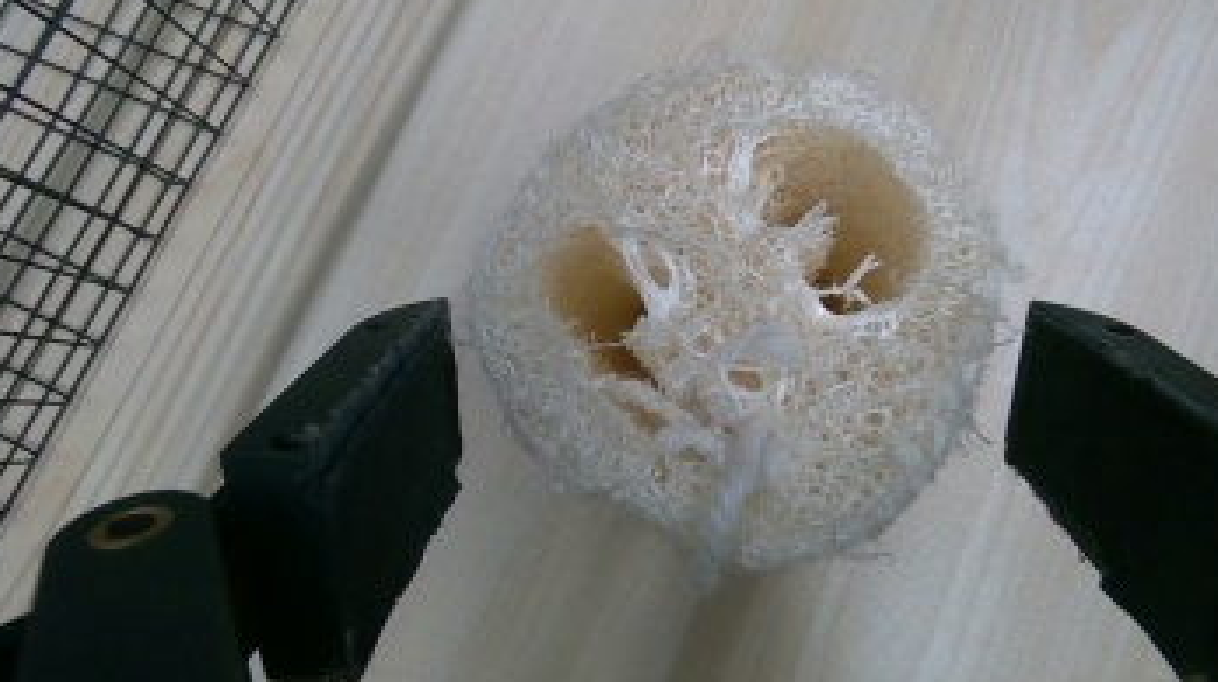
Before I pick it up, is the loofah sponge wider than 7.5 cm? No.
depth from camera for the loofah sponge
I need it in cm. Around 8.7 cm.
